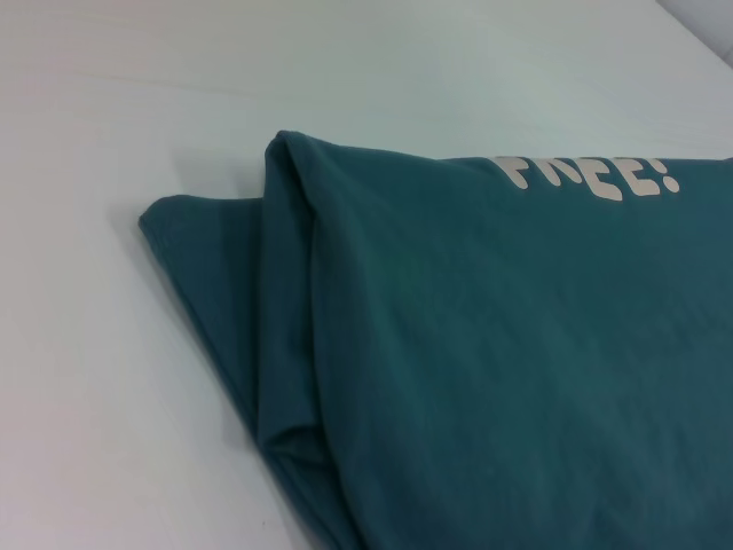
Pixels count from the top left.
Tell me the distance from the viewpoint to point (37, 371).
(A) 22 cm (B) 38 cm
A
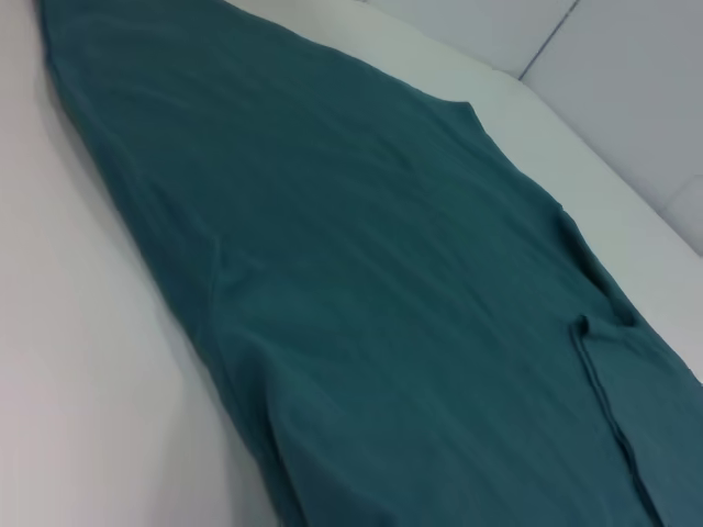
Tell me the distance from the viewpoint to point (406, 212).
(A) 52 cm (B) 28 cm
A
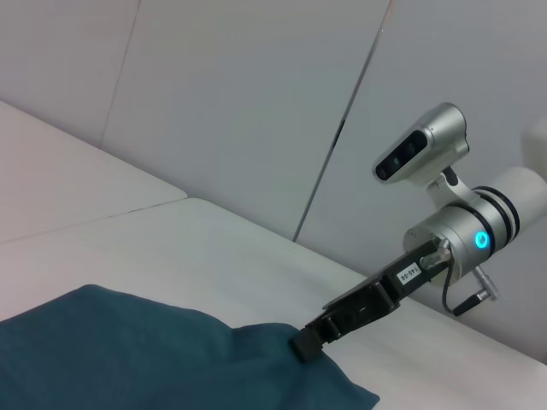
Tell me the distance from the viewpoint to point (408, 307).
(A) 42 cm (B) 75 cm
B
